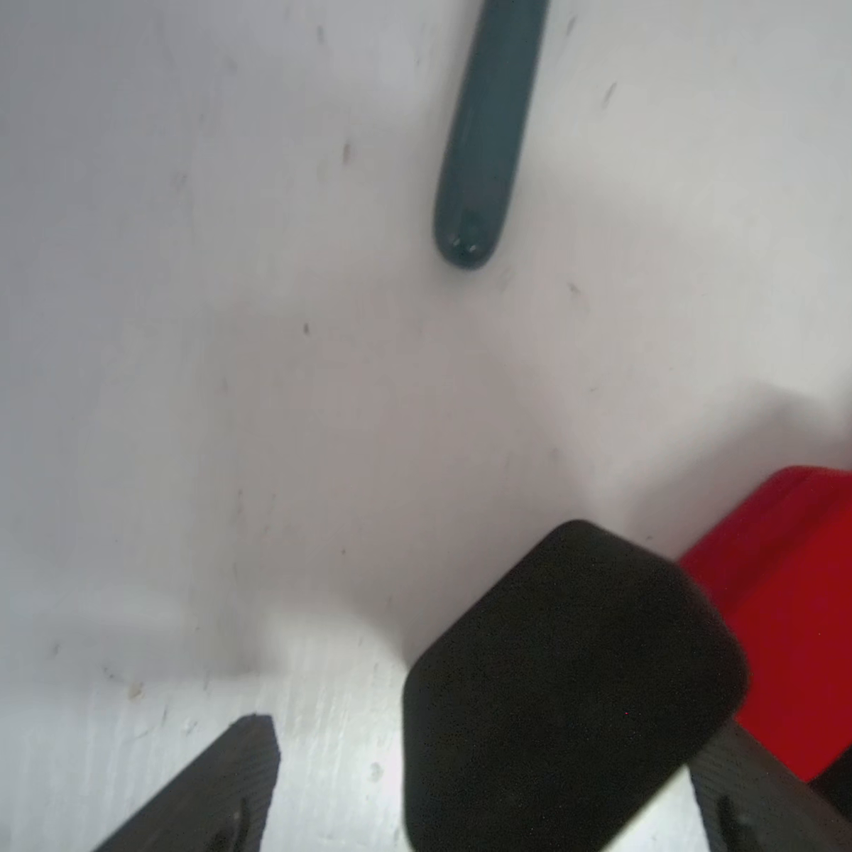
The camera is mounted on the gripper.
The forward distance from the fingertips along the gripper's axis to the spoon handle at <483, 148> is 0.06 m.
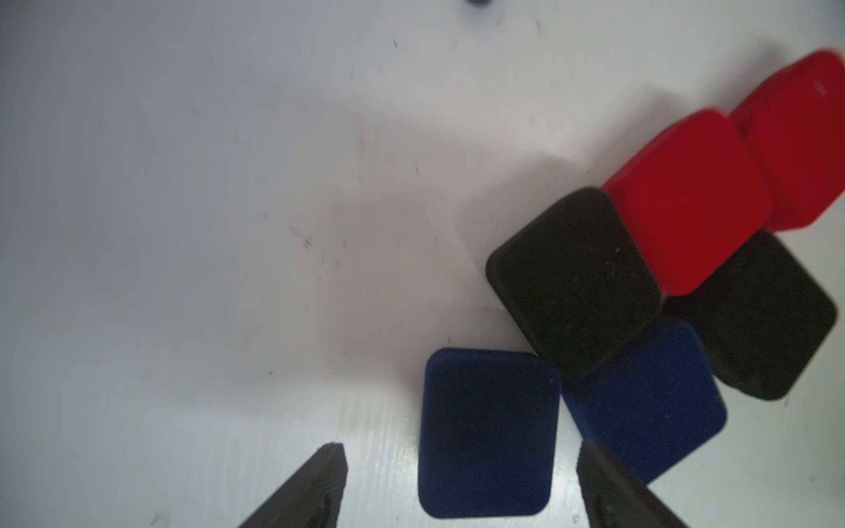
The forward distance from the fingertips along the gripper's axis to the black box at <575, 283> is 0.04 m.
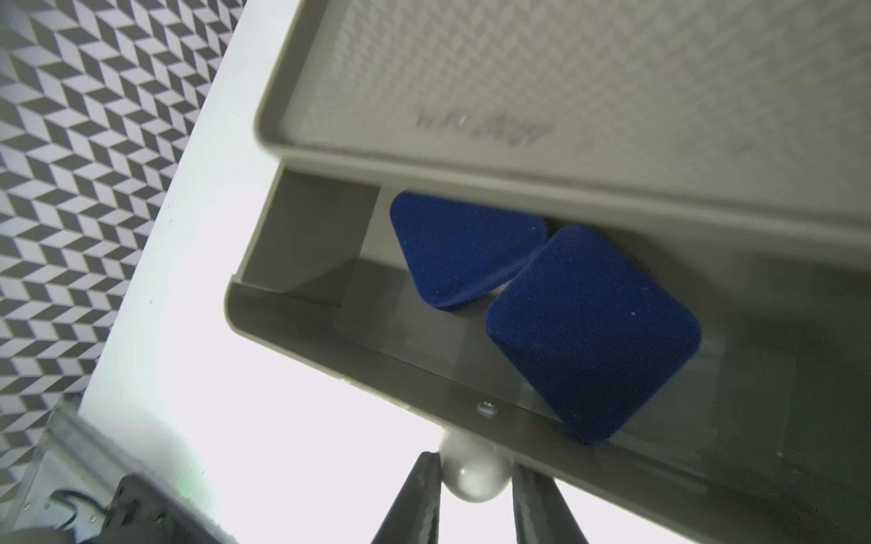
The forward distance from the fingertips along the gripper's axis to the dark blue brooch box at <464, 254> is 0.06 m.
